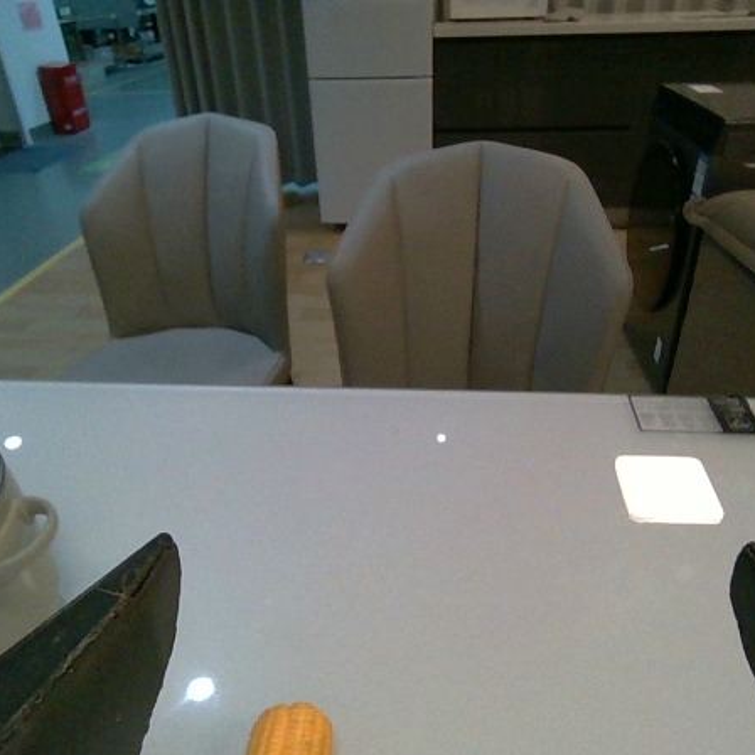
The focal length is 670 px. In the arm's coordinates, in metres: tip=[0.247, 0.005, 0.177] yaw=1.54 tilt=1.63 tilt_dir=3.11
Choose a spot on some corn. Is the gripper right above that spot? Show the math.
Corn: pixel (289, 750)
Going straight down, the gripper lands: below the image
Error right in the image ≈ -0.080 m
Error up in the image ≈ 0.176 m
Image right, in the arm's axes = (cos(yaw), sin(yaw)) = (cos(1.54), sin(1.54)) = (0.031, 1.000)
Image up, in the arm's axes = (-sin(yaw), cos(yaw)) = (-1.000, 0.031)
Move = error right · image right + error up · image up = -0.080 · (0.031, 1.000) + 0.176 · (-1.000, 0.031) = (-0.178, -0.075) m
New position = tip + move = (0.247, 0.005) + (-0.178, -0.075) = (0.069, -0.070) m
Distance to move = √((-0.178)² + (-0.075)²) = 0.193 m
Lined up (within 0.02 m)? 0.193 ≥ 0.02, so no
